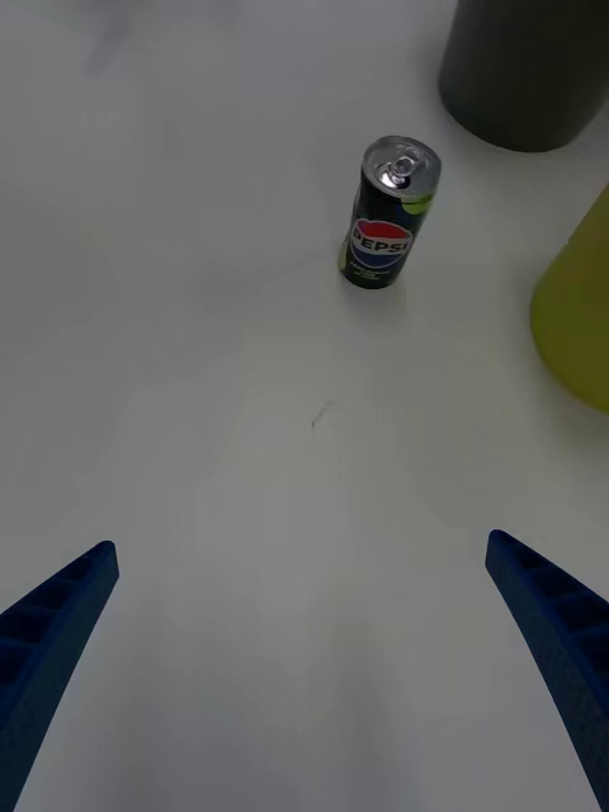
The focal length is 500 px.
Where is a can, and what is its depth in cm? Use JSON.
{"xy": [399, 184], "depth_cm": 30.9}
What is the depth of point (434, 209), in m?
0.44
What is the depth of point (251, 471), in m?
0.33
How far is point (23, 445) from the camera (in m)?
0.31
